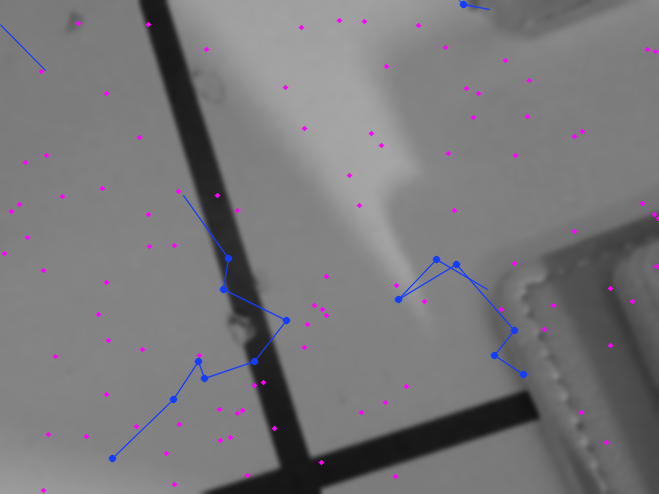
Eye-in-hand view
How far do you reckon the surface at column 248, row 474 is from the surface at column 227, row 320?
around 0.8 inches
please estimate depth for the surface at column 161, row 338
around 4.2 inches
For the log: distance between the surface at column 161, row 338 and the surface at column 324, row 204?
around 1.1 inches
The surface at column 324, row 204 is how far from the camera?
around 4.4 inches
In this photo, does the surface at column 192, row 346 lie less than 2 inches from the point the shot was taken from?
no
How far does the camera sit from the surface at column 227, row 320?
around 4.2 inches
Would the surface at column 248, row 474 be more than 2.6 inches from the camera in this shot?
yes
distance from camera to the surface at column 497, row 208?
around 4.4 inches
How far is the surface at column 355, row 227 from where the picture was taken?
around 4.4 inches
